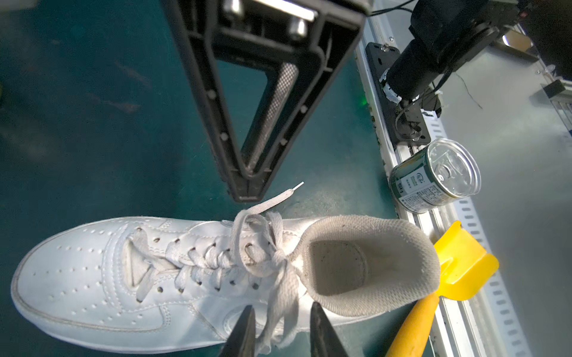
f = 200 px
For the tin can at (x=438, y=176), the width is 0.066m.
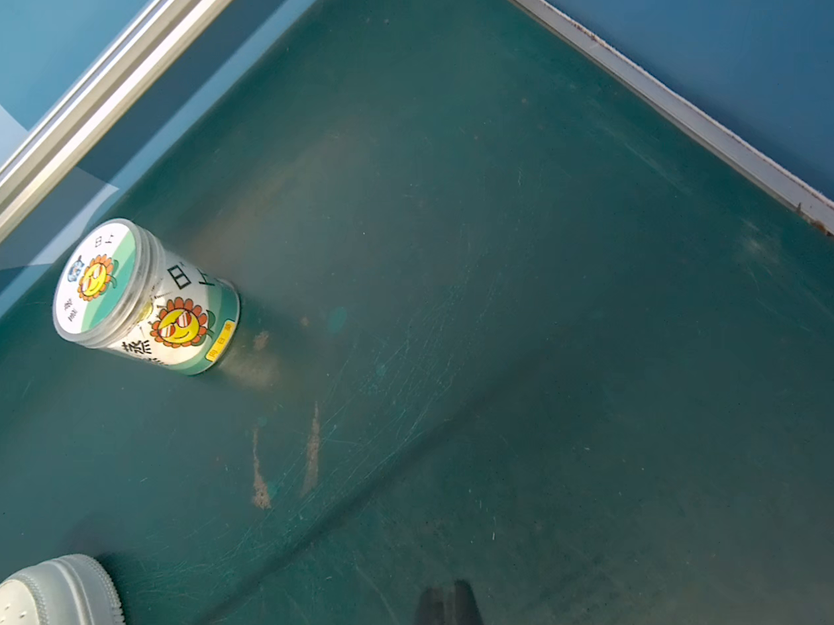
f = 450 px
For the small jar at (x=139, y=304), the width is 0.074m.
